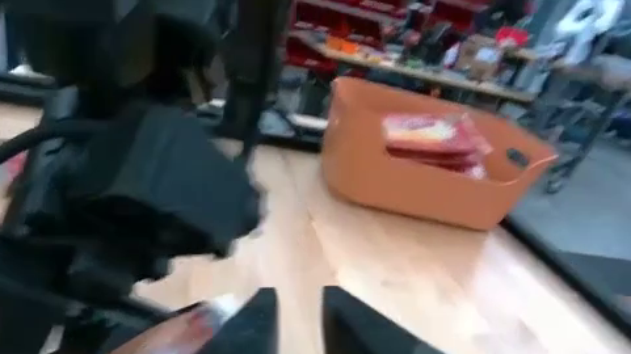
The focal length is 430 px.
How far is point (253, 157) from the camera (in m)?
0.584
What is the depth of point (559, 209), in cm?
315.1
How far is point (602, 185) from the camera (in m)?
3.886
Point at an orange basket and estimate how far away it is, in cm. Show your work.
Position in the image: (387, 182)
Endpoints: (325, 133), (530, 184)
Size in pixels = sqrt((530 - 325)^2 + (184 - 133)^2) = 211 px
Real size ≈ 25.3 cm
Distance from the camera = focal length * real size / size in pixels = 430 * 25.3 / 211 = 51.6 cm
